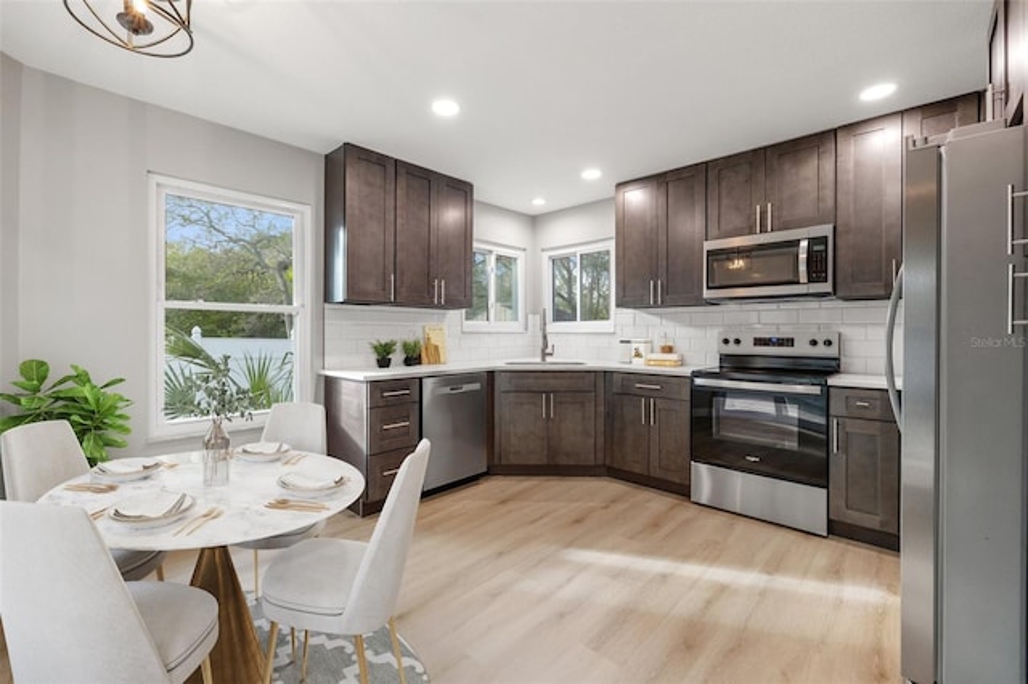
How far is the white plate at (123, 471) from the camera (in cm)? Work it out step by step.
Opposite edges: (91, 473), (162, 464)
True size: about 25.9 cm
Size in the image = sqrt((162 - 91)^2 + (473 - 464)^2) = 72 px
Focal length: about 470 px
Depth = focal length * true size / size in the image = 470 * 25.9 / 72 = 169.1 cm
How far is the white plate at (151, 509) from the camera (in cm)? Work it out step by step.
Opposite edges: (108, 515), (194, 503)
True size: about 24.9 cm
Size in the image = sqrt((194 - 108)^2 + (515 - 503)^2) = 87 px
Depth = focal length * true size / size in the image = 470 * 24.9 / 87 = 134.5 cm
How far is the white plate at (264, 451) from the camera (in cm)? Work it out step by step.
Opposite edges: (238, 450), (291, 450)
True size: about 22.0 cm
Size in the image = 291 - 238 = 53 px
Depth = focal length * true size / size in the image = 470 * 22.0 / 53 = 195.1 cm
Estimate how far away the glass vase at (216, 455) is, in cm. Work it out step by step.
Opposite edges: (216, 416), (216, 486)
True size: about 24.8 cm
Size in the image = 486 - 416 = 70 px
Depth = focal length * true size / size in the image = 470 * 24.8 / 70 = 166.5 cm
